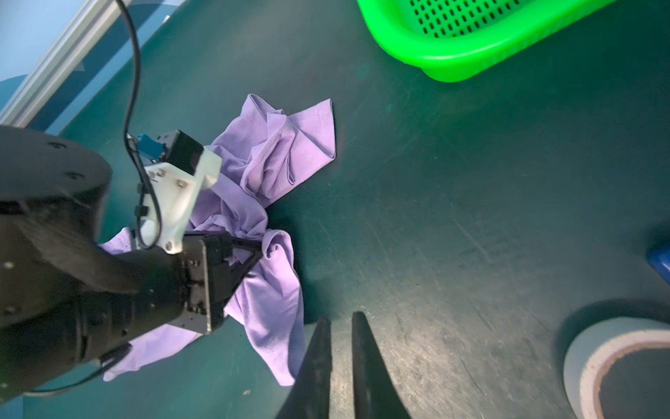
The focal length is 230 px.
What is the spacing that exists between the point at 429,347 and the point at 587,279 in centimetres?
12.8

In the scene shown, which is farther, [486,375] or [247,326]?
[247,326]

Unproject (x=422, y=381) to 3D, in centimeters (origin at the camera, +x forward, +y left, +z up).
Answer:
(20.9, -7.7, -15.2)

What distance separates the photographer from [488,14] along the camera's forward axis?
21.4 centimetres

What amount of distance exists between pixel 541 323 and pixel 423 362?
98 millimetres

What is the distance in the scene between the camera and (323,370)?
0.218ft

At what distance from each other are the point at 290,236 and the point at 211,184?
0.100 m

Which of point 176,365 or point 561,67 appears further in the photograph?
point 176,365

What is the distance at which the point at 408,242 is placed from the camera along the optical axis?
22.6 centimetres

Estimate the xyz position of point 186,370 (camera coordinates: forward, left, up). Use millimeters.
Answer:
(320, 202, -220)

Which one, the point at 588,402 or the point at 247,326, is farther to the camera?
the point at 247,326

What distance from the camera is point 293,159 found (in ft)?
0.925

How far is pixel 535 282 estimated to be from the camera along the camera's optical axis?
0.185 m

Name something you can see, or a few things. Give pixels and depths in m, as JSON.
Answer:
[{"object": "green basket", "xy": [453, 58], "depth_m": 0.142}, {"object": "lavender cloth", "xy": [276, 155], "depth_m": 0.280}, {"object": "tape roll", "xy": [587, 352], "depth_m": 0.157}]

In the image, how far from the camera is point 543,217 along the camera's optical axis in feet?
0.615

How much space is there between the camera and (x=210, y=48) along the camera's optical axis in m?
0.370

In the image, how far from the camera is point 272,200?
0.292 meters

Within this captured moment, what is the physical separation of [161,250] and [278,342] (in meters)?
0.140
